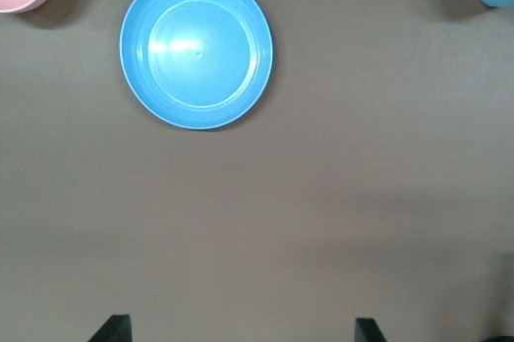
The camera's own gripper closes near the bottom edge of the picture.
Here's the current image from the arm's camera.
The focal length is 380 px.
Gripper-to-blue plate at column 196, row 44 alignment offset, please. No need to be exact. Left by 87 mm, up by 211 mm.
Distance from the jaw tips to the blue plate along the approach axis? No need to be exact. 373 mm.
